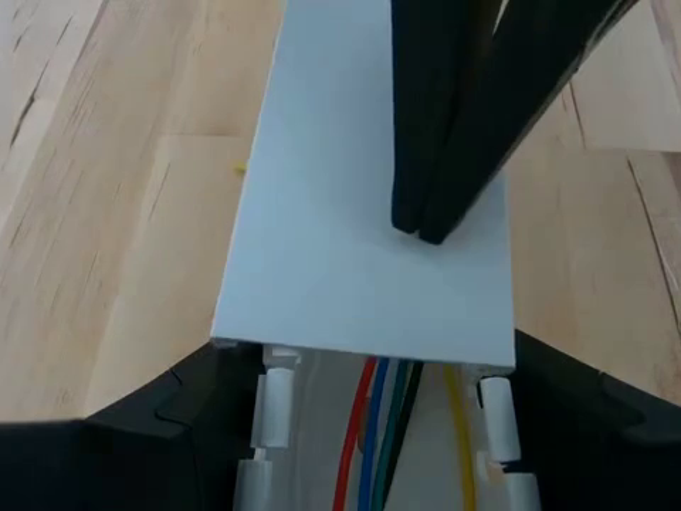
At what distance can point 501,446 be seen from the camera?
82 millimetres

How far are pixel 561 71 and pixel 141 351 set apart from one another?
0.108 m

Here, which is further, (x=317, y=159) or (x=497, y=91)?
(x=317, y=159)

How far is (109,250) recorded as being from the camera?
0.414ft

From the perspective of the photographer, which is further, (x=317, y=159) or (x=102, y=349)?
(x=102, y=349)

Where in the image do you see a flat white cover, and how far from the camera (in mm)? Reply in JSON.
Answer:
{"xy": [358, 270], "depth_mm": 83}

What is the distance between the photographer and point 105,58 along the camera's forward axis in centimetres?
15.8

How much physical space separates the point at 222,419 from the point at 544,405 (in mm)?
52

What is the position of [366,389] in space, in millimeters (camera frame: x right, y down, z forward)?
(6, 32, 108)

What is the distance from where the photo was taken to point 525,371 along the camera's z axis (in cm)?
8.0

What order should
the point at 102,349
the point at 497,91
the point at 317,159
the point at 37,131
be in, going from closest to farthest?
the point at 497,91, the point at 317,159, the point at 102,349, the point at 37,131

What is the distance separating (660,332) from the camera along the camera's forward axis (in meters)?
0.110

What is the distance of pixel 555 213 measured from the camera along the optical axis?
126 mm

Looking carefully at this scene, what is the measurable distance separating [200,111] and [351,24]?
0.209 ft

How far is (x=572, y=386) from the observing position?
0.234ft

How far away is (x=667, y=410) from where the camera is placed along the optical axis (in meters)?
0.064

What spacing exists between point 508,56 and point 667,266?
0.087m

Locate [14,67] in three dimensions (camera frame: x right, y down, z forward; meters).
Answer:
(-0.114, -0.066, 0.158)
